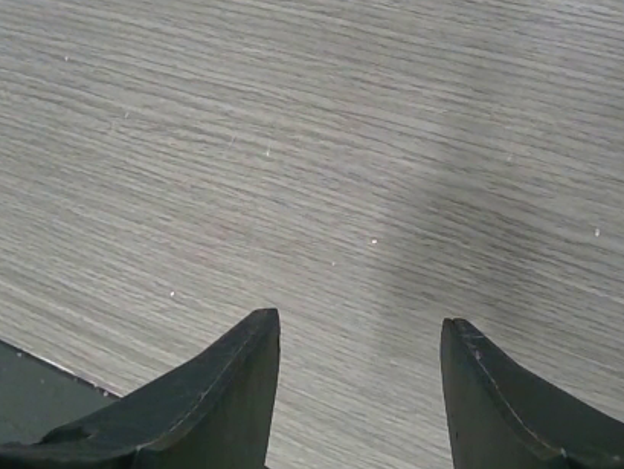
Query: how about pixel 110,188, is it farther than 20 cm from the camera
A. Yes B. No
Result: A
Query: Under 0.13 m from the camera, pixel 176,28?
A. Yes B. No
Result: B
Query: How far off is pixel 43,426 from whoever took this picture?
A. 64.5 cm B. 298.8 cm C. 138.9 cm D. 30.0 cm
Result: D
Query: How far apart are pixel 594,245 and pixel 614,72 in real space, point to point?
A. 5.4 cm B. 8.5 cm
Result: A
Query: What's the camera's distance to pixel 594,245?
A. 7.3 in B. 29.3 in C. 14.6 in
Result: A
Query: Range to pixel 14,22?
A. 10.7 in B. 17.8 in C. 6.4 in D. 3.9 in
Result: A
